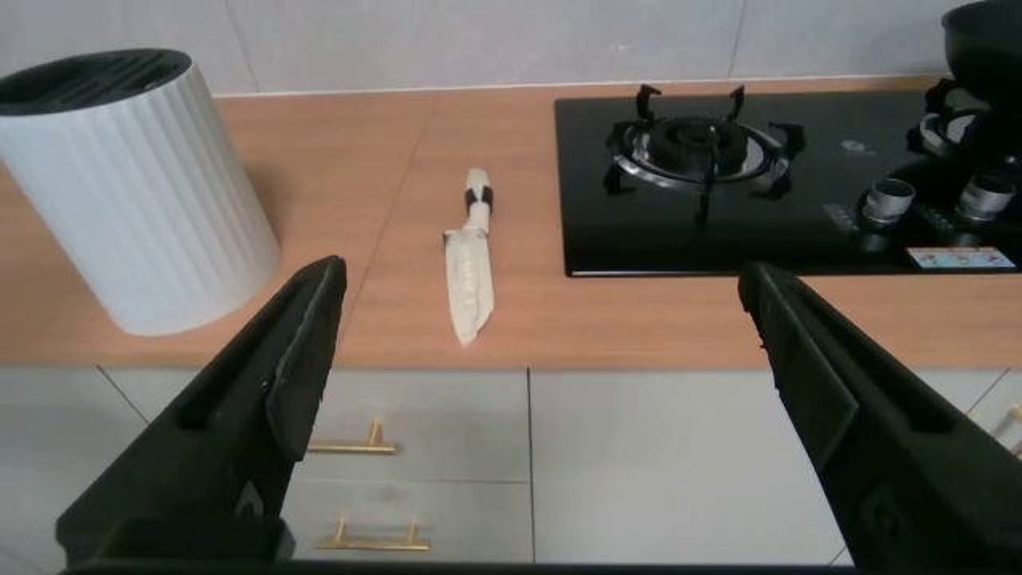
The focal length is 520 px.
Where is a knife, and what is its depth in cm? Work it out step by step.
Position in the image: (471, 275)
Edge pixels: (444, 256), (489, 256)
Size in pixels = 489 - 444 = 45 px
Real size ≈ 4.0 cm
Depth = focal length · real size / size in pixels = 520 · 4.0 / 45 = 46.2 cm
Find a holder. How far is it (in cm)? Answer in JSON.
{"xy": [138, 182], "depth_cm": 38.4}
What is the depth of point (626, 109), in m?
0.668
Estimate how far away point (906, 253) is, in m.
0.472
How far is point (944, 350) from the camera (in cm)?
40.0
